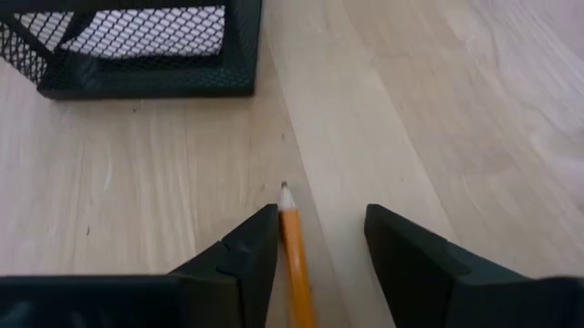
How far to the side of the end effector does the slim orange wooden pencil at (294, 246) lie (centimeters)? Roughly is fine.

1 centimeter to the left.

